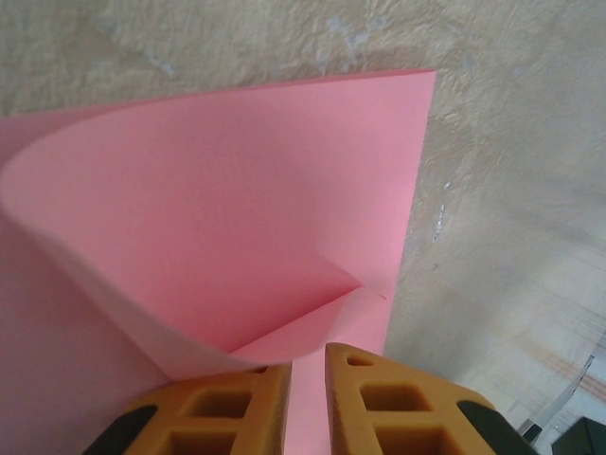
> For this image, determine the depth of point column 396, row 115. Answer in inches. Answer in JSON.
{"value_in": 3.1}
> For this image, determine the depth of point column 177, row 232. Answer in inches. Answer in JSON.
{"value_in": 2.4}
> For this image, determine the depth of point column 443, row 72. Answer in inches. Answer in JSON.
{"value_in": 3.3}
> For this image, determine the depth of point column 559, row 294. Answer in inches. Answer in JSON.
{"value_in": 9.9}
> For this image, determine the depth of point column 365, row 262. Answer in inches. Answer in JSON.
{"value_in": 3.8}
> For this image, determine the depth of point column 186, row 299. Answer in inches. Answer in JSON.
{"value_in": 2.7}
